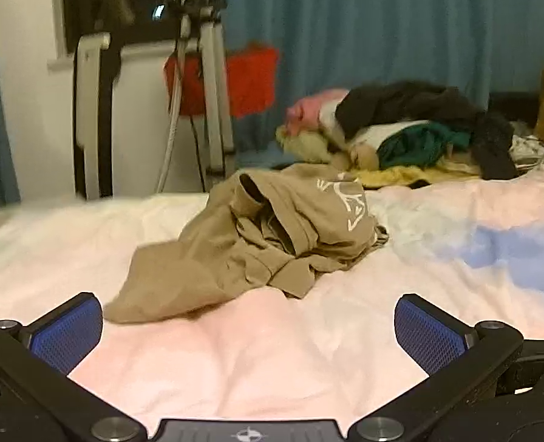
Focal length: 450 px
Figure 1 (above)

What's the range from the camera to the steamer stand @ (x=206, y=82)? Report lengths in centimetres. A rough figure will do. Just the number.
111

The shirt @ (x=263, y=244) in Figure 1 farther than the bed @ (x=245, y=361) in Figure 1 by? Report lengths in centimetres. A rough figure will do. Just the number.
12

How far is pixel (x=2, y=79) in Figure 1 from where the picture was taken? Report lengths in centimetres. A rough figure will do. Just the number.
159

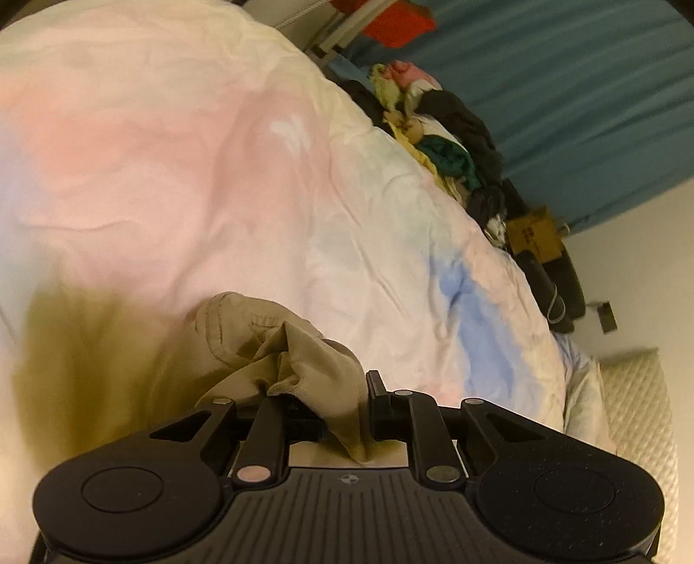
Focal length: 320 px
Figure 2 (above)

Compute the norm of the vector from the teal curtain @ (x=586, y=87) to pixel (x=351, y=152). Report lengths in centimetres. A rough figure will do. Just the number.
152

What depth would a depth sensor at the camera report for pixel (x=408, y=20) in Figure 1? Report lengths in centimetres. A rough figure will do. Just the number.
157

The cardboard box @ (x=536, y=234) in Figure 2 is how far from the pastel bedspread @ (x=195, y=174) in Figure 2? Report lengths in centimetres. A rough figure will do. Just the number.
171

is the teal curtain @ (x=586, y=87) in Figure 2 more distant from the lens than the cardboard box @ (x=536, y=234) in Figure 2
no

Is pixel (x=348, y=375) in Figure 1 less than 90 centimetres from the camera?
yes

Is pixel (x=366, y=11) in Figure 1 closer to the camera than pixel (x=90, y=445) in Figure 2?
no

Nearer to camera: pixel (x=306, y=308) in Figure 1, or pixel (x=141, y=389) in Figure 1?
pixel (x=141, y=389) in Figure 1

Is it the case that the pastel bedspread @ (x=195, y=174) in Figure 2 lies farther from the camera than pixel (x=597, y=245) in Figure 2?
no

